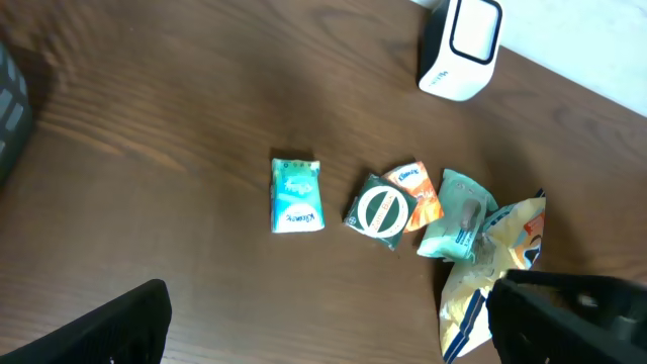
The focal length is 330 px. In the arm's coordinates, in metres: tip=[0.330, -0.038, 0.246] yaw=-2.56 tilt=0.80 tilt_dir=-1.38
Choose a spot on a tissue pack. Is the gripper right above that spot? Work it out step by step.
Tissue pack: pixel (296, 195)
Where the gripper would land: (230, 279)
Error right in the image ~ 0.054 m
Error up in the image ~ 0.083 m
Image right, in the arm's axes = (cos(yaw), sin(yaw)) = (cos(-2.56), sin(-2.56)) = (-0.836, -0.549)
Image up, in the arm's axes = (-sin(yaw), cos(yaw)) = (0.549, -0.836)
Move = error right * image right + error up * image up = 0.054 * (-0.836, -0.549) + 0.083 * (0.549, -0.836) = (0.000, -0.099) m
Target = tip + move = (0.330, -0.038) + (0.000, -0.099) = (0.330, -0.137) m
Length of the move = sqrt(0.000**2 + (-0.099)**2) = 0.099 m
Lined up (within 0.02 m)? 0.099 >= 0.02, so no
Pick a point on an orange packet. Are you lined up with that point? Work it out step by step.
Orange packet: pixel (420, 192)
Where the gripper would land: (230, 279)
Error right in the image ~ 0.205 m
Error up in the image ~ 0.100 m
Image right, in the arm's axes = (cos(yaw), sin(yaw)) = (cos(-2.56), sin(-2.56)) = (-0.836, -0.549)
Image up, in the arm's axes = (-sin(yaw), cos(yaw)) = (0.549, -0.836)
Move = error right * image right + error up * image up = 0.205 * (-0.836, -0.549) + 0.100 * (0.549, -0.836) = (-0.116, -0.196) m
Target = tip + move = (0.330, -0.038) + (-0.116, -0.196) = (0.214, -0.234) m
Length of the move = sqrt((-0.116)**2 + (-0.196)**2) = 0.228 m
Lined up (within 0.02 m)? 0.228 >= 0.02, so no
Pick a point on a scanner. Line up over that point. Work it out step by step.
Scanner: pixel (460, 46)
Where the gripper would land: (230, 279)
Error right in the image ~ 0.251 m
Error up in the image ~ 0.286 m
Image right, in the arm's axes = (cos(yaw), sin(yaw)) = (cos(-2.56), sin(-2.56)) = (-0.836, -0.549)
Image up, in the arm's axes = (-sin(yaw), cos(yaw)) = (0.549, -0.836)
Move = error right * image right + error up * image up = 0.251 * (-0.836, -0.549) + 0.286 * (0.549, -0.836) = (-0.053, -0.377) m
Target = tip + move = (0.330, -0.038) + (-0.053, -0.377) = (0.277, -0.415) m
Length of the move = sqrt((-0.053)**2 + (-0.377)**2) = 0.381 m
Lined up to begin with (within 0.02 m)? 0.381 >= 0.02, so no
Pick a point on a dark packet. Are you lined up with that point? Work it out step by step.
Dark packet: pixel (381, 210)
Where the gripper would land: (230, 279)
Error right in the image ~ 0.149 m
Error up in the image ~ 0.073 m
Image right, in the arm's axes = (cos(yaw), sin(yaw)) = (cos(-2.56), sin(-2.56)) = (-0.836, -0.549)
Image up, in the arm's axes = (-sin(yaw), cos(yaw)) = (0.549, -0.836)
Move = error right * image right + error up * image up = 0.149 * (-0.836, -0.549) + 0.073 * (0.549, -0.836) = (-0.084, -0.143) m
Target = tip + move = (0.330, -0.038) + (-0.084, -0.143) = (0.246, -0.181) m
Length of the move = sqrt((-0.084)**2 + (-0.143)**2) = 0.166 m
Lined up (within 0.02 m)? 0.166 >= 0.02, so no
